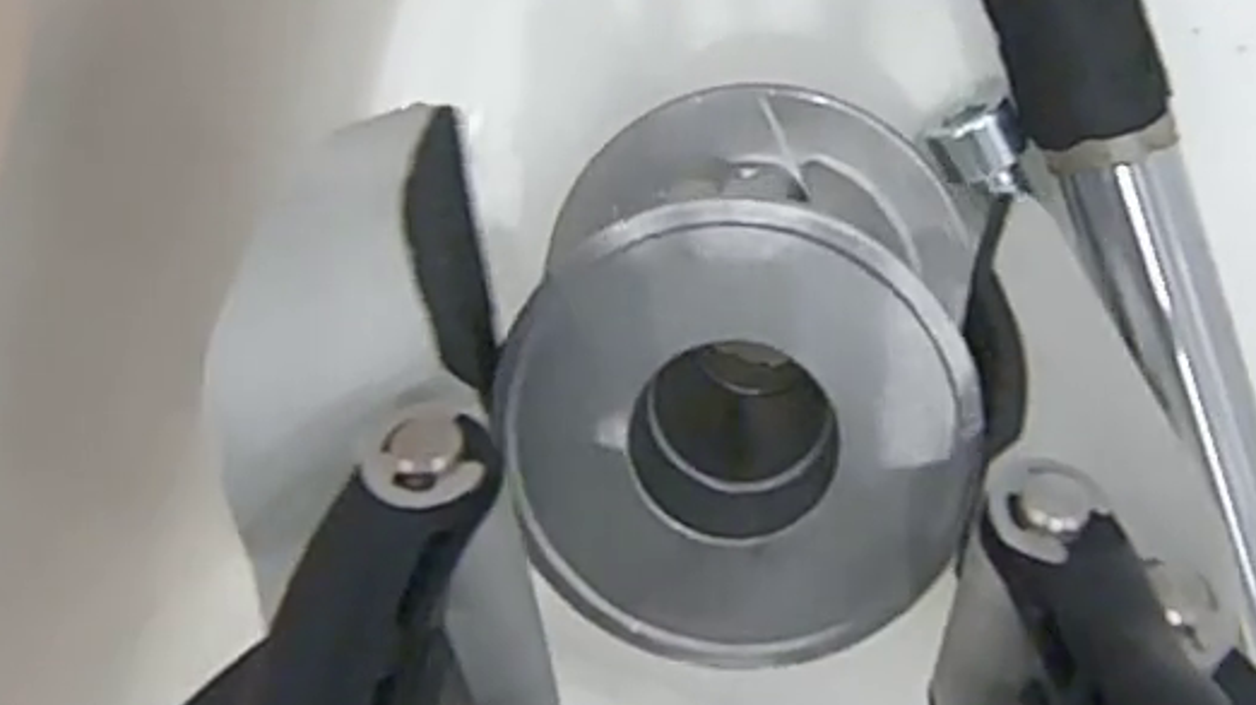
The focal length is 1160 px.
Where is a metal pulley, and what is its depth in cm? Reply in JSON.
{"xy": [727, 436], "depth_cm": 11.3}
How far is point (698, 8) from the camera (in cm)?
15.9
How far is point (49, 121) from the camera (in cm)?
11.5
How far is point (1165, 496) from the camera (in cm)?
9.6
